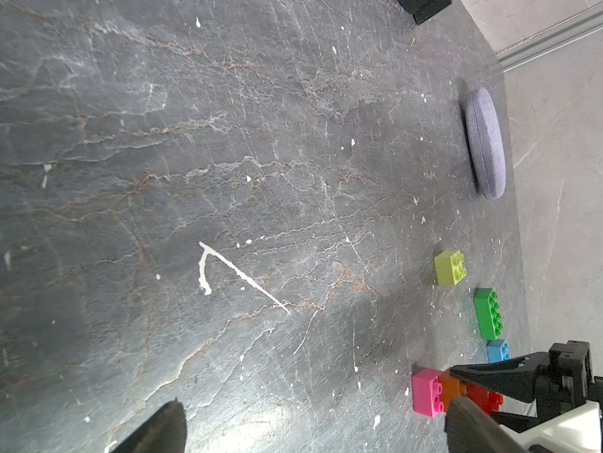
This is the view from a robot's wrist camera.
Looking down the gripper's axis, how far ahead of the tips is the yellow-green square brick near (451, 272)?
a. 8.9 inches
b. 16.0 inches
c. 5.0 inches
a.
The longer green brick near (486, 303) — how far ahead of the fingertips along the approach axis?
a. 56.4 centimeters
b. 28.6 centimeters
b.
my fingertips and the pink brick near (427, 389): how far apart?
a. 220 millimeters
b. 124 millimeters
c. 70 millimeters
a.
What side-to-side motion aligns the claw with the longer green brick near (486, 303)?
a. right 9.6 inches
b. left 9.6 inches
a.
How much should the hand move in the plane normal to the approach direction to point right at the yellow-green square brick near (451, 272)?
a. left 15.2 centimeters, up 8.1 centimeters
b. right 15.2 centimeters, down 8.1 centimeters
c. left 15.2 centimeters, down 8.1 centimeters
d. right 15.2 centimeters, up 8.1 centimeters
b.
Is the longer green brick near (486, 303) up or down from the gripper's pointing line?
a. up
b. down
b.
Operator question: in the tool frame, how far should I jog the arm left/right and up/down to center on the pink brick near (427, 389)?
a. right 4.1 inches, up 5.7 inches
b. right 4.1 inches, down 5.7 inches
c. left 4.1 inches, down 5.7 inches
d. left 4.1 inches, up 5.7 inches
b.
